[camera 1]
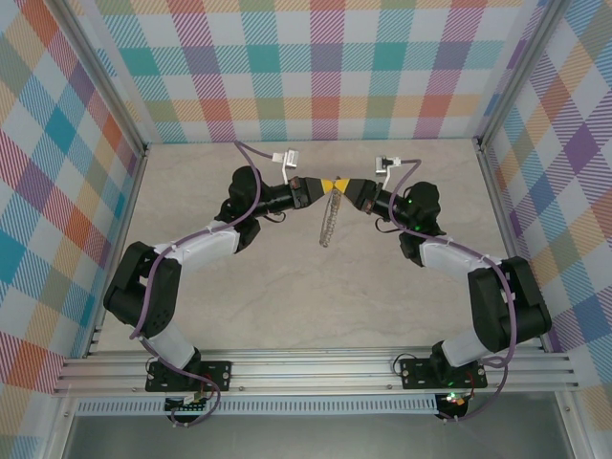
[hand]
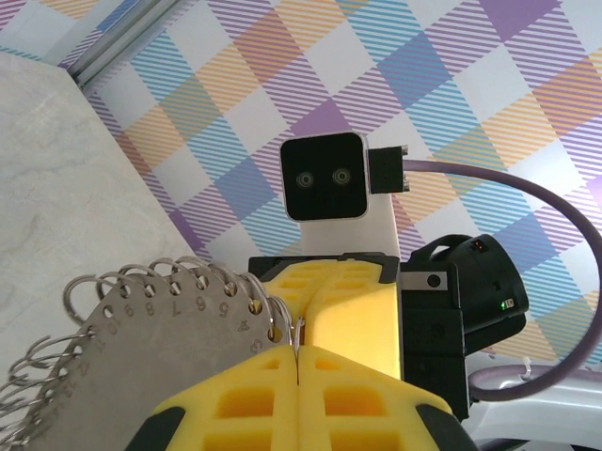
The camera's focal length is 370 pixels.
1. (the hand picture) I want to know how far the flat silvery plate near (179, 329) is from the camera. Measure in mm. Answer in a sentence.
The distance from the camera to the flat silvery plate near (179, 329) is 111 millimeters.
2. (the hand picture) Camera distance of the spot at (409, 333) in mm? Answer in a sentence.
The spot at (409, 333) appears at a camera distance of 165 millimeters.
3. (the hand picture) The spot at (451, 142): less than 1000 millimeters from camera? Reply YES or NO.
YES
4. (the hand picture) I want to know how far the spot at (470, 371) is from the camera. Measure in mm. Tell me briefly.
The depth of the spot at (470, 371) is 284 millimeters.
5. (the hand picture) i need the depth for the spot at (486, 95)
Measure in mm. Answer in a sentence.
The spot at (486, 95) appears at a camera distance of 591 millimeters.
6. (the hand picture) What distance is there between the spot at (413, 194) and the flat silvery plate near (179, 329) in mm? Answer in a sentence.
The spot at (413, 194) and the flat silvery plate near (179, 329) sit about 589 millimeters from each other.
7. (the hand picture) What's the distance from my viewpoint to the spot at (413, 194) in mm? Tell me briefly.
The scene depth at the spot at (413, 194) is 642 millimeters.
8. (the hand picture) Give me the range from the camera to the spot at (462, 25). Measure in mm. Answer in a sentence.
Along the camera's viewing axis, the spot at (462, 25) is 576 millimeters out.
